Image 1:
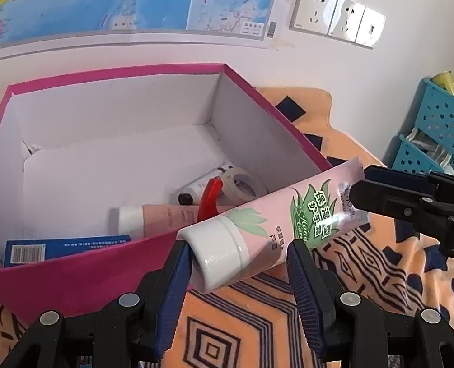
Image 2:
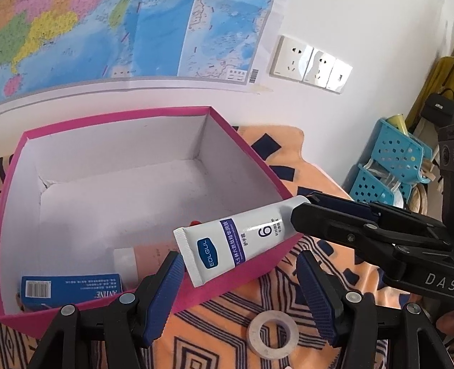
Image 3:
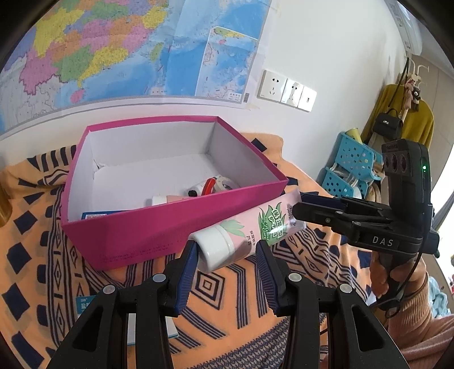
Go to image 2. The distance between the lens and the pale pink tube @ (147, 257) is 21 centimeters.
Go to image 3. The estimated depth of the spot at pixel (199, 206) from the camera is 19 centimeters.
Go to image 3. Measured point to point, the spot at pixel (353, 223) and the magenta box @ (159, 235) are 19 centimeters apart.
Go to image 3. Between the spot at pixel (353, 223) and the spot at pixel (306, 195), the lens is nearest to the spot at pixel (353, 223).
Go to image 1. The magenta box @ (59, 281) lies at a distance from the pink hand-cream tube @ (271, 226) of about 13 centimeters.
